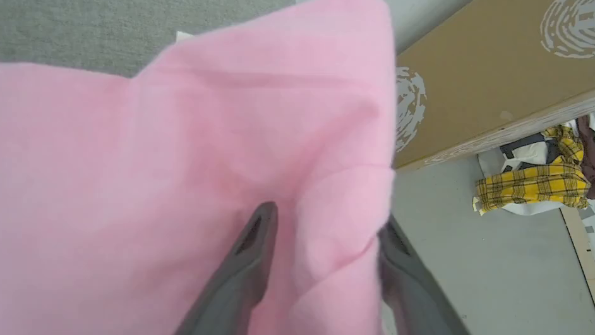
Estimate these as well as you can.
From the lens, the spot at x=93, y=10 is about 179 millimeters away.
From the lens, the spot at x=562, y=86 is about 410 millimeters away.
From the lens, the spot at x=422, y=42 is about 648 millimeters away.
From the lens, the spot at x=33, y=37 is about 156 millimeters away.
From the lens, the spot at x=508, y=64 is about 477 millimeters away.
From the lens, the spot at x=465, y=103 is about 562 millimeters away.
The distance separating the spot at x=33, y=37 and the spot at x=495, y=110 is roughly 581 millimeters.
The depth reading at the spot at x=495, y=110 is 504 millimeters.
